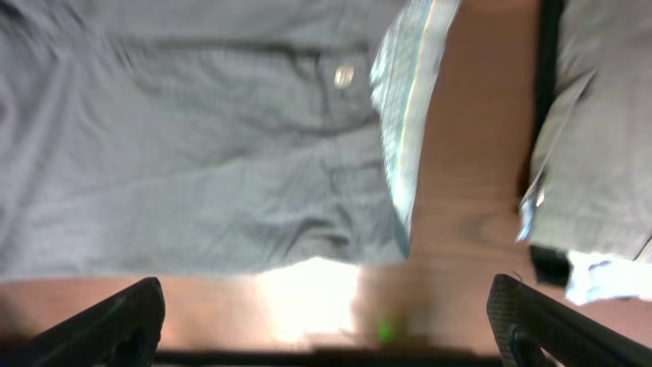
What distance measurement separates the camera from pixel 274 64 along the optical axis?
0.918ft

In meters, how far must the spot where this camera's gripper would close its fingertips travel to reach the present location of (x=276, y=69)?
0.231

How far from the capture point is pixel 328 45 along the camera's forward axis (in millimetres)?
272

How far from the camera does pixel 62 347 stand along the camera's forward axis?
0.061m

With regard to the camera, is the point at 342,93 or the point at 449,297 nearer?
the point at 342,93

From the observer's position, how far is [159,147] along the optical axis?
0.315 meters

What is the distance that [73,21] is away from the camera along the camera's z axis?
0.900 feet

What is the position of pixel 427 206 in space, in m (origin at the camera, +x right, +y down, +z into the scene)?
(0.103, 0.024, 0.327)

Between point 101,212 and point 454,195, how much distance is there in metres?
0.364

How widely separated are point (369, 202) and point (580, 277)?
21.0 cm

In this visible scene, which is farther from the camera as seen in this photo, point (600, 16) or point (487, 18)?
point (487, 18)

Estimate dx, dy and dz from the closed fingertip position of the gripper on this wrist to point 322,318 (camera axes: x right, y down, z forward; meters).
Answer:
(0.000, 0.128, 0.299)

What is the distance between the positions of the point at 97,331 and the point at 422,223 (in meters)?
0.305

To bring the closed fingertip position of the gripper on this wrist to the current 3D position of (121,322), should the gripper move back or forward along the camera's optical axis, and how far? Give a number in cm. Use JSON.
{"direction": "back", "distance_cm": 1.8}

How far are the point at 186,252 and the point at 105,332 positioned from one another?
312 mm

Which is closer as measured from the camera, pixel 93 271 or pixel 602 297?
pixel 602 297

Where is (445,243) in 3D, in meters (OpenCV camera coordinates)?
(0.128, 0.063, 0.343)

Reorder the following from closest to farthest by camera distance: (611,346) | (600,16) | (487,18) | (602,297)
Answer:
(611,346)
(600,16)
(487,18)
(602,297)

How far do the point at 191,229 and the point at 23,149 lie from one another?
17.8 cm

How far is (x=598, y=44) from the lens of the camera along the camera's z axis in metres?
0.225

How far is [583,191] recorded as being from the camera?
27.4cm

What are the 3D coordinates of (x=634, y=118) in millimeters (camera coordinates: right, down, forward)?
(233, -47, 245)

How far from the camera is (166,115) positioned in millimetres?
302

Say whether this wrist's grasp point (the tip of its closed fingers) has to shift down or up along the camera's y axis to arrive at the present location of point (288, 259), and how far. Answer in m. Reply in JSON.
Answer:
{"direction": "down", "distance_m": 0.050}

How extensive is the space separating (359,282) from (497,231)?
6.09 inches

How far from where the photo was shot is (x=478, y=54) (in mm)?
268

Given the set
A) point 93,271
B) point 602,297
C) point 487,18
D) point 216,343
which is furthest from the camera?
point 216,343
